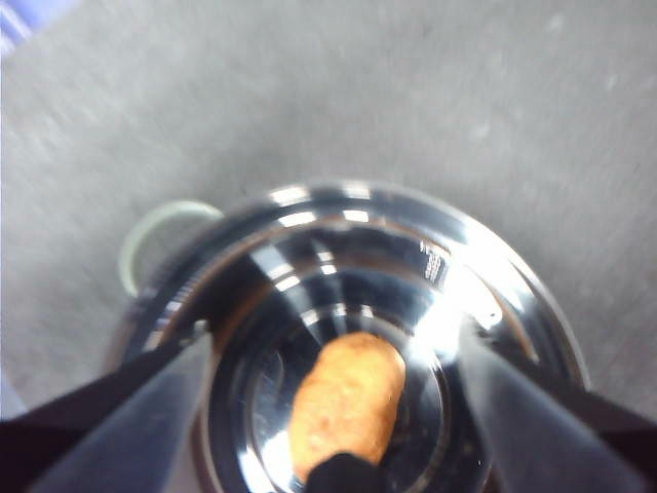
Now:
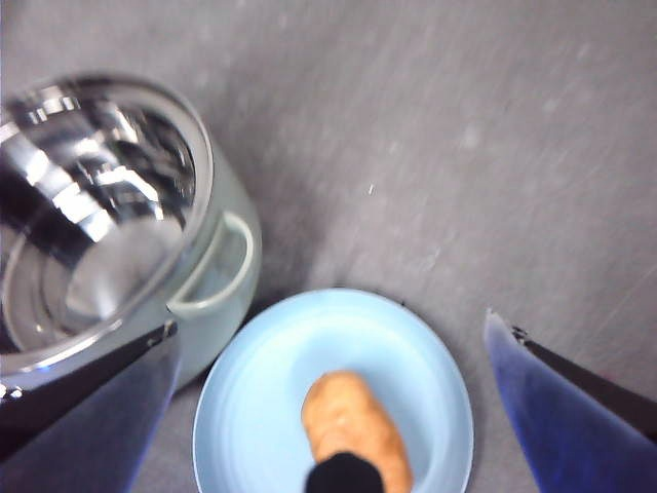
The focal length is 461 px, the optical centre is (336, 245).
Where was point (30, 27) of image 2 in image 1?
out of view
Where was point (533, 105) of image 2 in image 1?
out of view
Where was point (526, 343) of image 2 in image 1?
on the gripper
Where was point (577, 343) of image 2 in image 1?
out of view
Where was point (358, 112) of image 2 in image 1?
out of view
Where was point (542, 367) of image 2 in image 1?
on the gripper
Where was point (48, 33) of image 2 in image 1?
out of view
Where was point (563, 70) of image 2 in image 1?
out of view
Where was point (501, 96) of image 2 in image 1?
out of view
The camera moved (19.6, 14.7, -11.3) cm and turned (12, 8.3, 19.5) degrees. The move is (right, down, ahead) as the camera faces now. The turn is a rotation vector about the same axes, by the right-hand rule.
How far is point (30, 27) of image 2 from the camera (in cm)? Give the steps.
Match in image 1: out of view, so can't triangulate
Depth by eye ≈ 64.2 cm
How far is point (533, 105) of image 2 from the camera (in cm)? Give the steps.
Match in image 1: out of view, so can't triangulate
Depth by eye ≈ 46.5 cm
